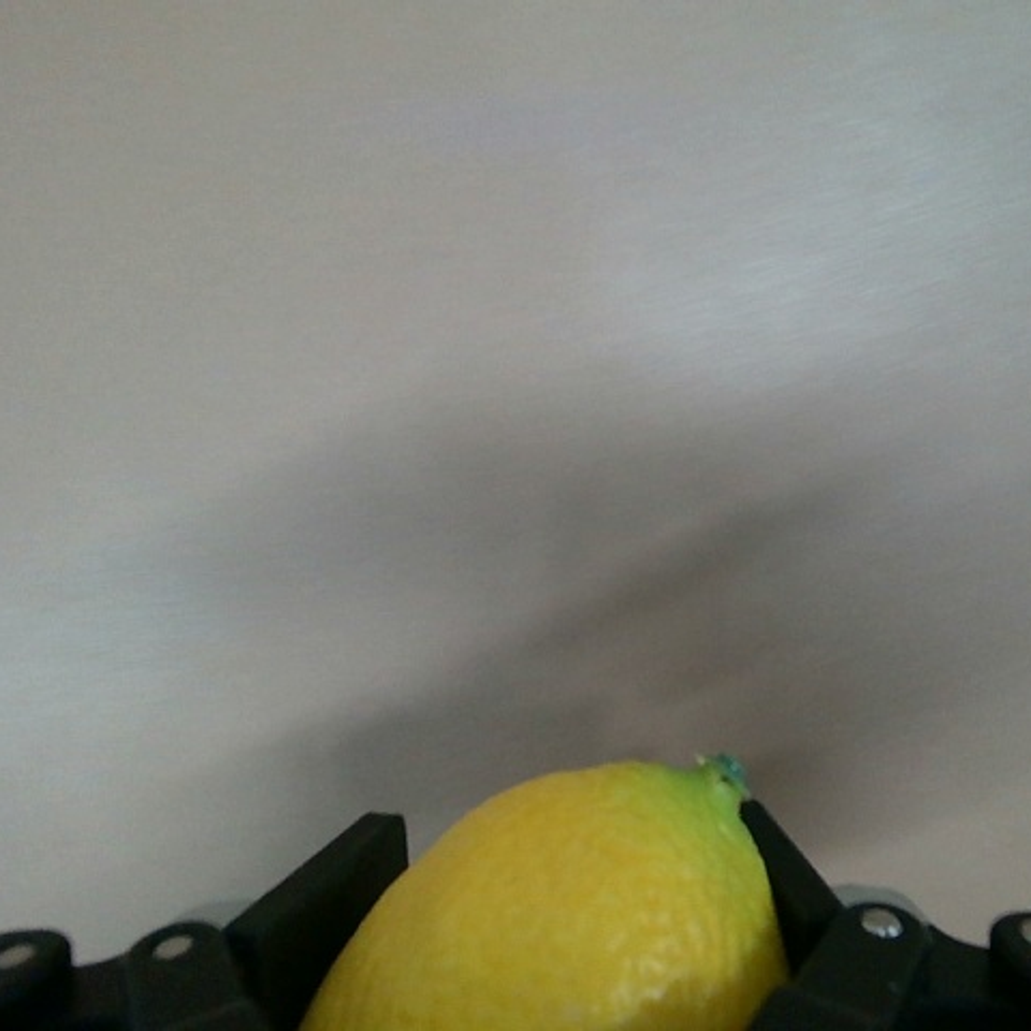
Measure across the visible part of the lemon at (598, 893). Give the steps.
True size ≈ 5.4 cm
Endpoints: (383, 893), (770, 893)
Apparent size = 770 - 383 = 387 px
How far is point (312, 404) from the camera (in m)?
0.19
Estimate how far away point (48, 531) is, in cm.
19.8
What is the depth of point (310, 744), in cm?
20.1
